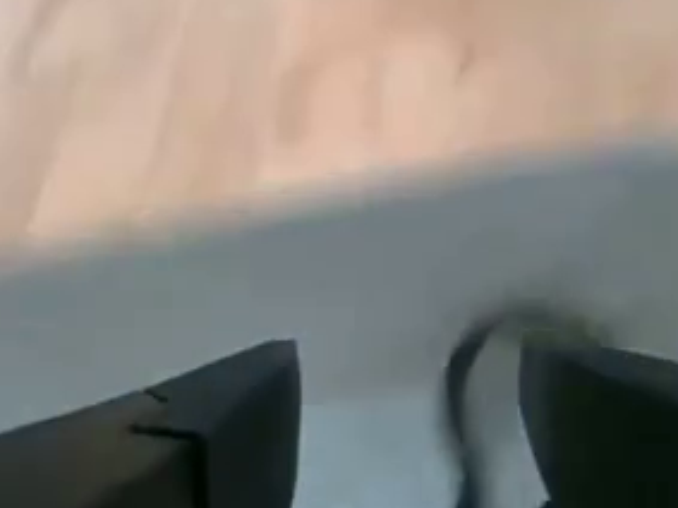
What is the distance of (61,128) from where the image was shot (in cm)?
33.9

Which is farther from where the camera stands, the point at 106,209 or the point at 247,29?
the point at 247,29

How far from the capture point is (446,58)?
1.053 ft

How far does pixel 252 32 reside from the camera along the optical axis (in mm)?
359

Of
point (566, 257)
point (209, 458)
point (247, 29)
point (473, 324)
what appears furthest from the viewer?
point (247, 29)

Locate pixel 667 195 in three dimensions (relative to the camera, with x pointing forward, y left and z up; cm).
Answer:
(18.2, -7.7, 1.4)

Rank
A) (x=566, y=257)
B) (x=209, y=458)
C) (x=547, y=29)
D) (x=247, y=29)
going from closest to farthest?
(x=209, y=458) → (x=566, y=257) → (x=547, y=29) → (x=247, y=29)

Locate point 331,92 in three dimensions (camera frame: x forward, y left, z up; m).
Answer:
(0.321, 0.003, 0.067)

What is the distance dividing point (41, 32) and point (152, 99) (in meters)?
0.098

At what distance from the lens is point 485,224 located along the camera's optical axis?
19.5 cm

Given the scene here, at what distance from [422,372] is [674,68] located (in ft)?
0.527

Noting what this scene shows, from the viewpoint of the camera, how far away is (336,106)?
31.5 cm

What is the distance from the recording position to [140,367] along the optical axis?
0.204m

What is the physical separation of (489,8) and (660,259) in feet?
0.586

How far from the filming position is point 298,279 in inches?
8.32

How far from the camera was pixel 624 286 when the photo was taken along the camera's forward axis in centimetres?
20.6

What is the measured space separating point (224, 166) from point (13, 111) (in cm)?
12.0

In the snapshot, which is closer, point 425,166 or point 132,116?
point 425,166

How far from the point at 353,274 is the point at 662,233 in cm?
7.9

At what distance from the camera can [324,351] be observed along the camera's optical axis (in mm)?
230

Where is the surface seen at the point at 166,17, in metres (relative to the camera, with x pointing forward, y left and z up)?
(0.379, 0.086, 0.117)

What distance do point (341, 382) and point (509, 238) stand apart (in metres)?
0.069

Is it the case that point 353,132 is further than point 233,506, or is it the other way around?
point 353,132
